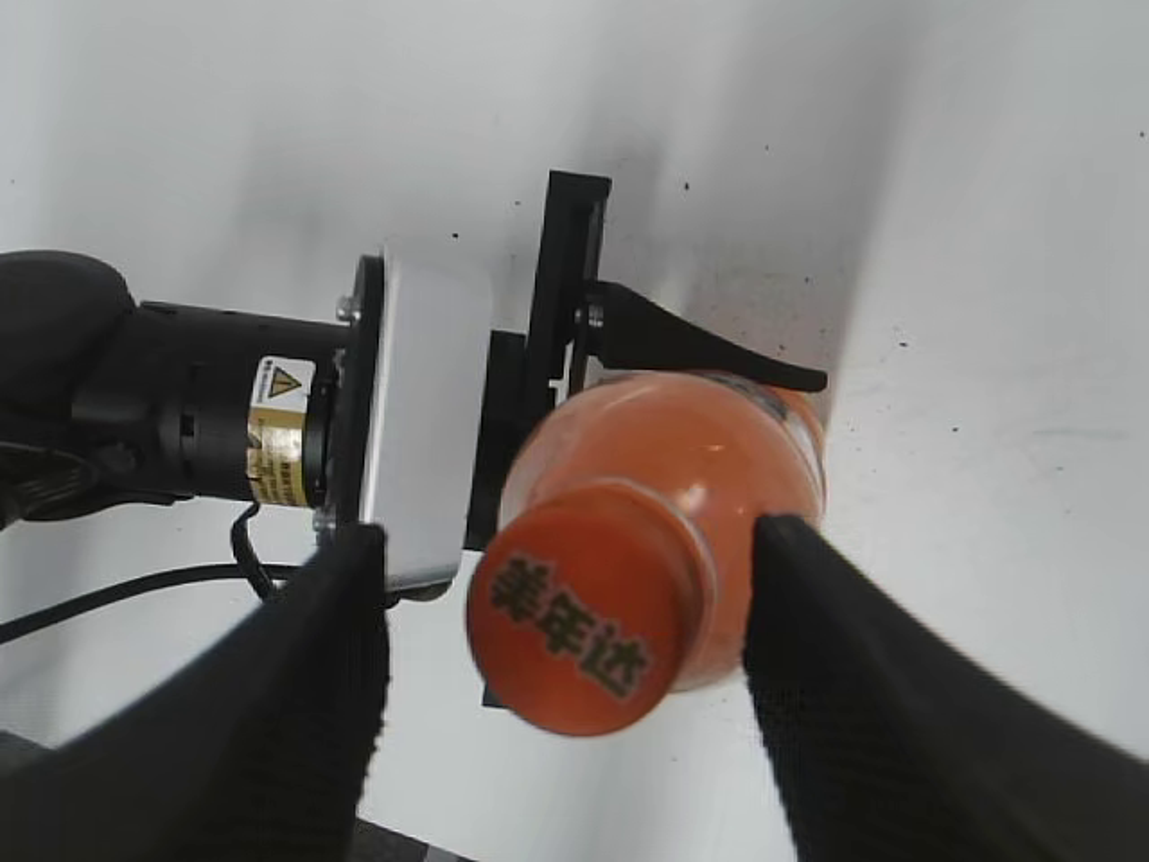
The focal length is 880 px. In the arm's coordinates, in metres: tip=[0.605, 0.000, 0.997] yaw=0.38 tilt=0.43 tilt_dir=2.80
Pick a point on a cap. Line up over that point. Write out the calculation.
Cap: at (586, 615)
Spot straight below the gripper: (570, 583)
Offset right in the picture ~ 0.006 m
Offset up in the picture ~ 0.002 m
Picture right, in the arm's axes = (cos(yaw), sin(yaw)) = (cos(0.38), sin(0.38)) = (0.929, 0.371)
Picture up, in the arm's axes = (-sin(yaw), cos(yaw)) = (-0.371, 0.929)
Move = offset right * picture right + offset up * picture up = 0.006 * (0.929, 0.371) + 0.002 * (-0.371, 0.929) = (0.005, 0.004) m
Goal = tip + move = (0.605, 0.000) + (0.005, 0.004) = (0.610, 0.004) m
Length of the move = sqrt(0.005**2 + 0.004**2) = 0.006 m
Lined up before moving (within 0.02 m)? 0.006 < 0.02, so yes
